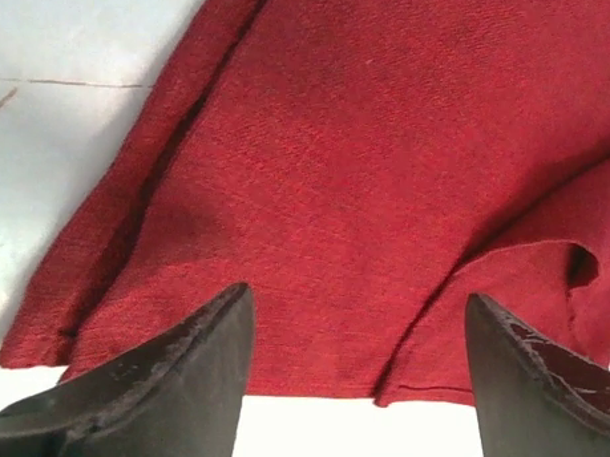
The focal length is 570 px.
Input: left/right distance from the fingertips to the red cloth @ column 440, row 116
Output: 2.7 cm right or so.
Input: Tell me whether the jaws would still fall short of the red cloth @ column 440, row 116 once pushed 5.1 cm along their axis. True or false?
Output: True
